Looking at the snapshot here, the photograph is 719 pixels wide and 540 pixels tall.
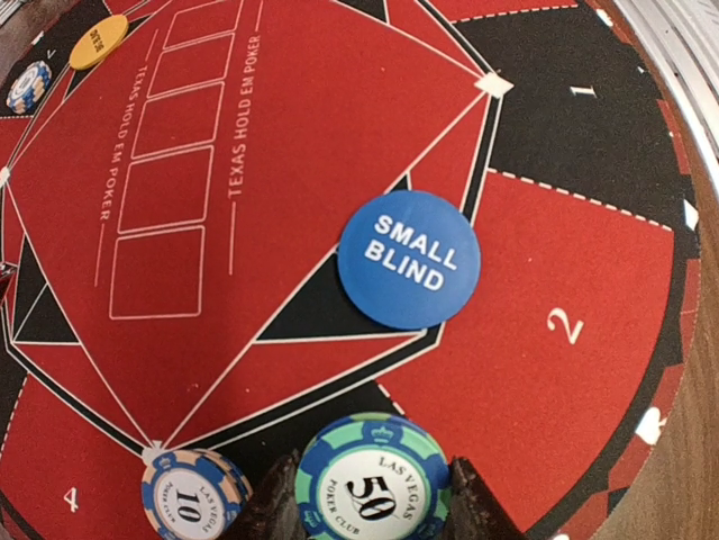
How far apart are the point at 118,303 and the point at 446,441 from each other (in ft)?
0.450

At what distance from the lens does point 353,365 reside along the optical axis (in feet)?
0.403

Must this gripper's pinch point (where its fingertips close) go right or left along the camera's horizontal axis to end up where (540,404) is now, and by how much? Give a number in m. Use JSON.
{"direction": "right", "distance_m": 0.057}

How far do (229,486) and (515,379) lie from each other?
0.100 meters

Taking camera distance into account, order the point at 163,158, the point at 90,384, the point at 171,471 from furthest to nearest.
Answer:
the point at 163,158 > the point at 90,384 > the point at 171,471

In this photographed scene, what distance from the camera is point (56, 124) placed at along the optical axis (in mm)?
160

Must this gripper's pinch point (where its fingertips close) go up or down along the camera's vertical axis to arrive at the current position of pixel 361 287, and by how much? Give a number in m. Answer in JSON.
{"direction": "up", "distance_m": 0.051}

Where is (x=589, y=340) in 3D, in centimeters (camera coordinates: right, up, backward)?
(7.9, -2.1, -12.0)

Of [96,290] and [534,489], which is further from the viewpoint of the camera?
[96,290]

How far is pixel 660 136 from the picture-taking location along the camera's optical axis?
13.6 cm

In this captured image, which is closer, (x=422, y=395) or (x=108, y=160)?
(x=422, y=395)

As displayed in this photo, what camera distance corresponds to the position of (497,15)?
0.155 m

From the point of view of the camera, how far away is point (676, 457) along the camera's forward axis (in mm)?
108

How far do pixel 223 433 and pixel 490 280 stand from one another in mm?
108

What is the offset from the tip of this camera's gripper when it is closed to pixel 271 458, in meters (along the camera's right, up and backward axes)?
(-0.035, -0.008, -0.024)

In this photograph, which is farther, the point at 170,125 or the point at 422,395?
the point at 170,125

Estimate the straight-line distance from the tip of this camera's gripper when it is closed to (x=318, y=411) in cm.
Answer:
3.4

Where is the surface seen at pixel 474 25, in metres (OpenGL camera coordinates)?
(0.052, 0.127, -0.154)

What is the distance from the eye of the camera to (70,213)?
14.4 cm

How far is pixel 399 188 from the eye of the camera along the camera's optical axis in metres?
0.135

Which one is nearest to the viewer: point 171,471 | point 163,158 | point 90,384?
point 171,471

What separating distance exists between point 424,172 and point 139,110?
5.71 inches

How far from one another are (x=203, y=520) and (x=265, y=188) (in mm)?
122

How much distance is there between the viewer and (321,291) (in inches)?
5.07

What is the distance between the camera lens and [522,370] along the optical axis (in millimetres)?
119

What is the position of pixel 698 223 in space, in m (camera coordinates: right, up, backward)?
(0.149, 0.026, -0.126)

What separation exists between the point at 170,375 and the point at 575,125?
0.194m
